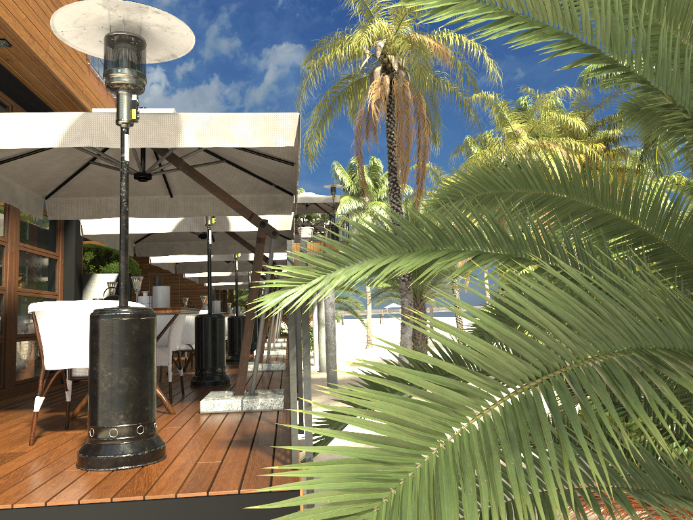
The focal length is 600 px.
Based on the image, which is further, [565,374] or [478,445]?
[565,374]

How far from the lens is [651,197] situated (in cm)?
301

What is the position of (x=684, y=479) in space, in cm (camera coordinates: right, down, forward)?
(114, 78, 203)

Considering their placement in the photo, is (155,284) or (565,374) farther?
(155,284)

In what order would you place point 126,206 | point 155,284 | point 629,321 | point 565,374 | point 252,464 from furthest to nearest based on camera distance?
1. point 155,284
2. point 126,206
3. point 252,464
4. point 629,321
5. point 565,374

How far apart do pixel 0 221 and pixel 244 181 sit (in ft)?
7.47

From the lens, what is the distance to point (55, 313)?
3359 mm

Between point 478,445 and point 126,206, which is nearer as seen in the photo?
point 478,445

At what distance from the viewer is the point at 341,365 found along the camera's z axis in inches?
1200

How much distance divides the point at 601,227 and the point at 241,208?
2.68 metres

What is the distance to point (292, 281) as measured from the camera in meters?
2.61

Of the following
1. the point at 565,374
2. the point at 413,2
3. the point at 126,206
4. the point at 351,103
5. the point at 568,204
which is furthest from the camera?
the point at 351,103

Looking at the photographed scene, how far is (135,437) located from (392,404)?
2050 millimetres

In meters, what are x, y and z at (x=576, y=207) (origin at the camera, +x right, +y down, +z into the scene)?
(1.24, -0.22, 3.25)

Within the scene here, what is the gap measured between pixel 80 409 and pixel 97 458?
1768mm

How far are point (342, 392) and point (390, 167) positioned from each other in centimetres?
1737

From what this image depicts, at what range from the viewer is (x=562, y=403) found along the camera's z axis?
3.82 feet

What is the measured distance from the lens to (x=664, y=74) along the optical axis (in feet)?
7.13

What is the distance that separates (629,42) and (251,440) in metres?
2.57

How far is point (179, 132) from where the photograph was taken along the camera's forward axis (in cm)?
352

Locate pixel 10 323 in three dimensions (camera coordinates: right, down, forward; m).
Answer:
(-3.17, 0.71, 5.65)

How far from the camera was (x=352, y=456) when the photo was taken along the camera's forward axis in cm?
104

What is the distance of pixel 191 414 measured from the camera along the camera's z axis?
422cm
